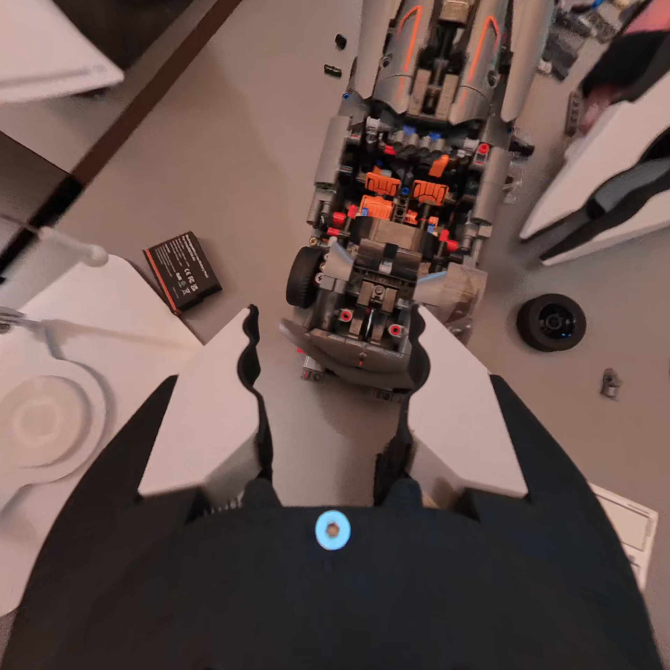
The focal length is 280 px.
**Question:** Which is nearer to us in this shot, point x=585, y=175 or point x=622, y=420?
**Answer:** point x=585, y=175

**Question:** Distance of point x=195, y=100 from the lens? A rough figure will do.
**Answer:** 25 cm

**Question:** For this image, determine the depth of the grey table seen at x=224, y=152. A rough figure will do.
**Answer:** 24 cm

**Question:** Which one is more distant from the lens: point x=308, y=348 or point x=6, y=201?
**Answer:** point x=6, y=201

